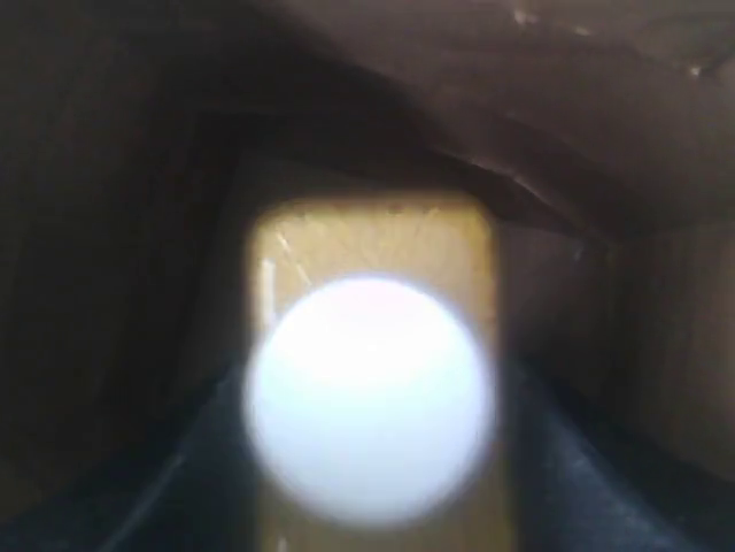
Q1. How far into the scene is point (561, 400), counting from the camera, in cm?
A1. Around 10.2 centimetres.

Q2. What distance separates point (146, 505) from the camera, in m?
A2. I'd estimate 0.081 metres.

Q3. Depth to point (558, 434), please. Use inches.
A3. Close to 3.9 inches.

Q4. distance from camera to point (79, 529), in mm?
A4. It's about 66 millimetres away.

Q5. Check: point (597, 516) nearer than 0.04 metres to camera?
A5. No.

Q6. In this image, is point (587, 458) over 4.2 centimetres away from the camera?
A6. Yes.

